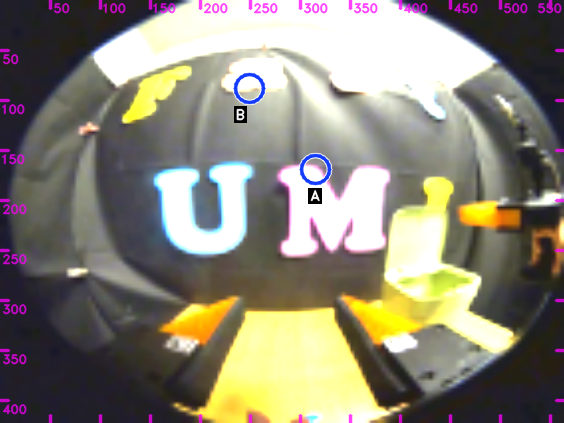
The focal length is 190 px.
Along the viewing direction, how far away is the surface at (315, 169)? 21.4 inches
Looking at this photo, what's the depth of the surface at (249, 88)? 21.1 inches
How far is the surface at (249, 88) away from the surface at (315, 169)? 16.7 inches
